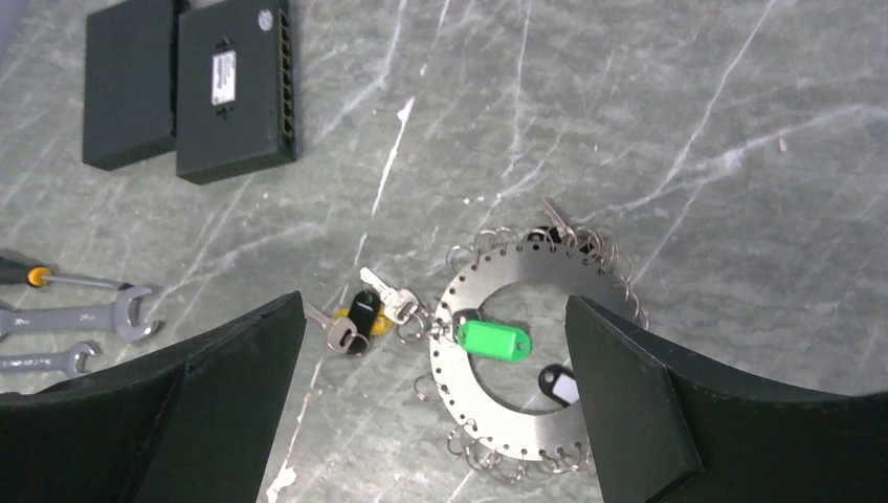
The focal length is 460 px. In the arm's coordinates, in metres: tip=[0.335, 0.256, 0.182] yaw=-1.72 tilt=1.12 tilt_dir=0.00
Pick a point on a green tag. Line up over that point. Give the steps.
Green tag: at (494, 341)
Going straight down, the gripper lands at: (514, 331)
Offset right in the image ≈ -0.012 m
Offset up in the image ≈ -0.007 m
Image right, in the arm's axes = (cos(yaw), sin(yaw)) = (cos(-1.72), sin(-1.72)) = (-0.149, -0.989)
Image up, in the arm's axes = (-sin(yaw), cos(yaw)) = (0.989, -0.149)
Move = offset right * image right + offset up * image up = -0.012 * (-0.149, -0.989) + (-0.007) * (0.989, -0.149) = (-0.005, 0.013) m
New position = tip + move = (0.335, 0.256) + (-0.005, 0.013) = (0.330, 0.269) m
Length of the move = sqrt((-0.005)^2 + 0.013^2) = 0.014 m
Lined up already (within 0.02 m)? 0.014 < 0.02, so yes
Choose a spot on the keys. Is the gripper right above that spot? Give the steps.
Keys: at (361, 314)
Going straight down, the gripper lands at: (514, 331)
Offset right in the image ≈ -0.110 m
Offset up in the image ≈ 0.012 m
Image right, in the arm's axes = (cos(yaw), sin(yaw)) = (cos(-1.72), sin(-1.72)) = (-0.149, -0.989)
Image up, in the arm's axes = (-sin(yaw), cos(yaw)) = (0.989, -0.149)
Move = offset right * image right + offset up * image up = -0.110 * (-0.149, -0.989) + 0.012 * (0.989, -0.149) = (0.028, 0.107) m
New position = tip + move = (0.335, 0.256) + (0.028, 0.107) = (0.363, 0.363) m
Length of the move = sqrt(0.028^2 + 0.107^2) = 0.111 m
Lined up (within 0.02 m)? 0.111 >= 0.02, so no
